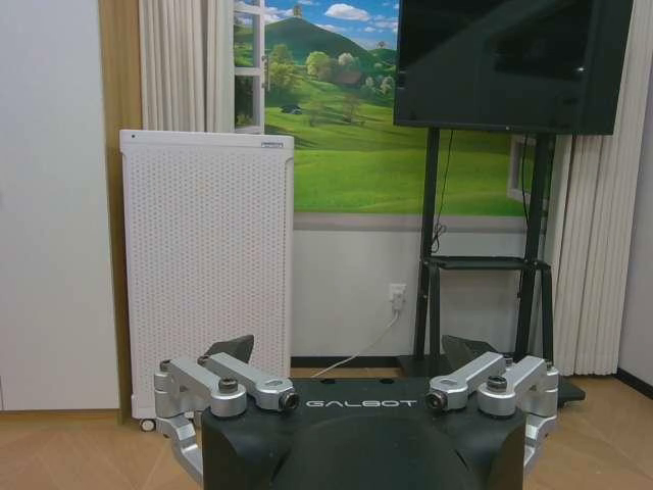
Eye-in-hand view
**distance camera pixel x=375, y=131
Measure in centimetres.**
I'd say 186 cm.

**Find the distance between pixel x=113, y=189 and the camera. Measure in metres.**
About 1.37 m from the camera.

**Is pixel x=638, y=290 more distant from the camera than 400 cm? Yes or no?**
no

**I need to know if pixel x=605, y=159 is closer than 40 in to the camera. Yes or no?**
no

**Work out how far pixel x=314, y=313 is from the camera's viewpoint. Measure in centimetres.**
Somewhere near 198 cm.

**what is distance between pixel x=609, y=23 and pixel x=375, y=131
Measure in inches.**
Somewhere around 40 in.

